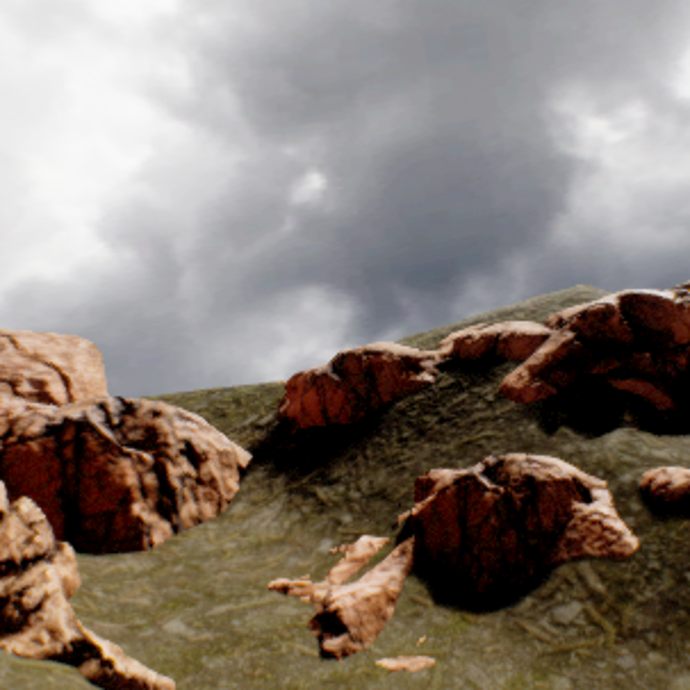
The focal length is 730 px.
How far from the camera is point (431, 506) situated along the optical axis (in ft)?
81.8

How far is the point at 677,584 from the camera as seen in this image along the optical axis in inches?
759

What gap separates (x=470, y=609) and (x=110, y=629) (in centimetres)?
1009

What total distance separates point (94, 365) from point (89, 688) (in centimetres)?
5076

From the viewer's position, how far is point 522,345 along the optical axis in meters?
33.1

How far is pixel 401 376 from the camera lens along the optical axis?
3557 centimetres

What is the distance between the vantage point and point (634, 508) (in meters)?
22.3

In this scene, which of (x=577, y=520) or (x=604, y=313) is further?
(x=604, y=313)

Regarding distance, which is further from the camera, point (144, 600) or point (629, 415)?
point (629, 415)

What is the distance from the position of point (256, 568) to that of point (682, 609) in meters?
13.9

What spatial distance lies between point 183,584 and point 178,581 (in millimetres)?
265

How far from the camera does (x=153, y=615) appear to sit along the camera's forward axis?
2272cm

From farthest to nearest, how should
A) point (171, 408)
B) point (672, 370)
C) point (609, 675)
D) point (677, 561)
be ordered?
point (171, 408) > point (672, 370) > point (677, 561) > point (609, 675)

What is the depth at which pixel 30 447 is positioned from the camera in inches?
1152

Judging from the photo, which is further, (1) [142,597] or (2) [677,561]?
(1) [142,597]

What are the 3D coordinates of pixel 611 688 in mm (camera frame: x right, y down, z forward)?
(6322, 8034, 17132)

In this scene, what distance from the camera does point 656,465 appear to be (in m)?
23.7

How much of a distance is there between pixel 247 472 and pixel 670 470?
18744 mm

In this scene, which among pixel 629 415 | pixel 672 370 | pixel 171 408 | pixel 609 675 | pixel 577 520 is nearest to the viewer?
pixel 609 675

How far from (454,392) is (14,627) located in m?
19.5

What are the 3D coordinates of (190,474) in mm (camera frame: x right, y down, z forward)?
(-6177, 5317, 31203)

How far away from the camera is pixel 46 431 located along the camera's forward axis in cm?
2981

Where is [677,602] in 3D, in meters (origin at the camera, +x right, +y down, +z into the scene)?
(8.75, 6.71, 18.78)
